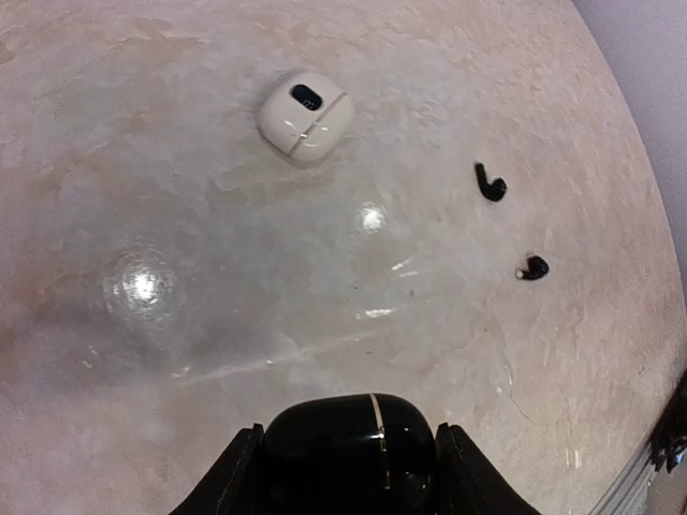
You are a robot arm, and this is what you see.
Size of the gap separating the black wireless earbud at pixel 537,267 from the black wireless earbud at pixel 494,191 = 0.053 meters
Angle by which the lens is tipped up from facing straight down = 26 degrees
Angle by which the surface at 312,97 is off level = 3 degrees
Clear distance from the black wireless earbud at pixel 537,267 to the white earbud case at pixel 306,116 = 0.164 meters
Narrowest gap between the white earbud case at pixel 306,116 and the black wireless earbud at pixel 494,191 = 0.110 meters
